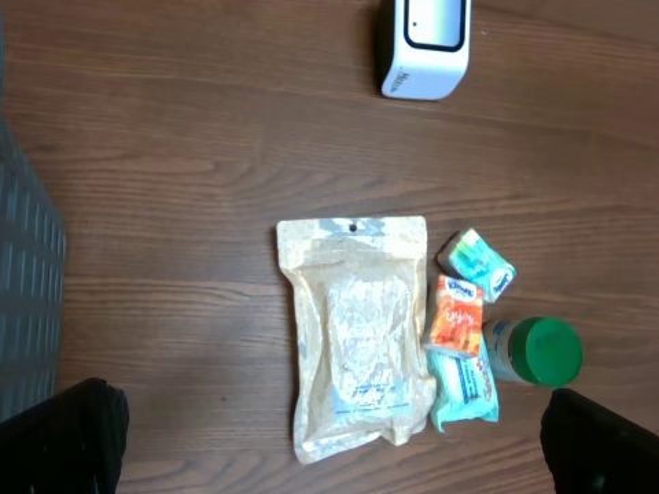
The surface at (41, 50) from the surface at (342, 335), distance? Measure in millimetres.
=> 404 millimetres
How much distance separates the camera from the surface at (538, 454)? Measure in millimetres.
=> 495 millimetres
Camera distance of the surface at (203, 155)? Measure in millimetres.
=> 455 millimetres
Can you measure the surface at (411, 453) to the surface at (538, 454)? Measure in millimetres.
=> 156 millimetres
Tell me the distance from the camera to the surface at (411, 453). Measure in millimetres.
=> 457 millimetres
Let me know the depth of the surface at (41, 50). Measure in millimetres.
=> 432 millimetres
